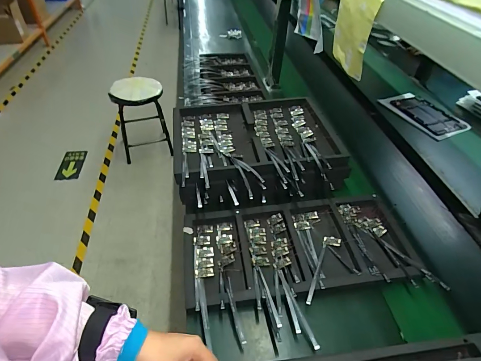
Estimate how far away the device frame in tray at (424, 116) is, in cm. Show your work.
Edges: (377, 100), (471, 128)
True size ≈ 38.6 cm
Size in pixels = √((471 − 377)² + (128 − 100)²) = 98 px
Focal length ≈ 290 px
Distance from the camera = focal length × true size / size in pixels = 290 × 38.6 / 98 = 114.2 cm
